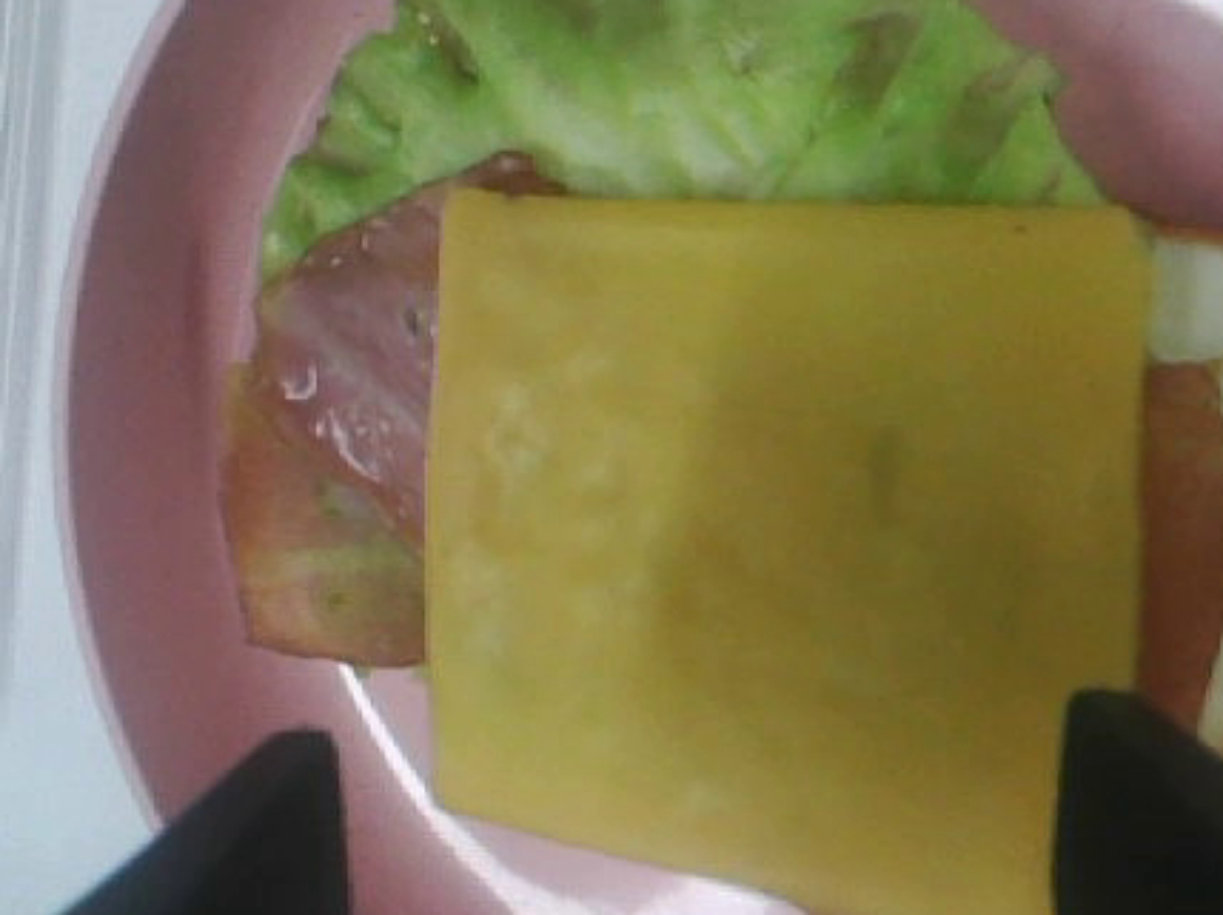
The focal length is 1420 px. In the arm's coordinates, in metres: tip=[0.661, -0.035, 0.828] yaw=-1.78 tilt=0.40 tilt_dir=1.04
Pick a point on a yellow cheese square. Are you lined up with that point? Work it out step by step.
Yellow cheese square: at (782, 525)
Where the gripper would land: (805, 642)
Offset right in the picture: about -0.004 m
Offset up in the picture: about 0.013 m
Picture right, in the arm's axes = (cos(yaw), sin(yaw)) = (cos(-1.78), sin(-1.78)) = (-0.208, -0.978)
Picture up, in the arm's axes = (-sin(yaw), cos(yaw)) = (0.978, -0.208)
Move = offset right * picture right + offset up * picture up = -0.004 * (-0.208, -0.978) + 0.013 * (0.978, -0.208) = (0.014, 0.001) m
New position = tip + move = (0.661, -0.035) + (0.014, 0.001) = (0.675, -0.034) m
Length of the move = sqrt(0.014^2 + 0.001^2) = 0.014 m
Lined up (within 0.02 m)? 0.014 < 0.02, so yes
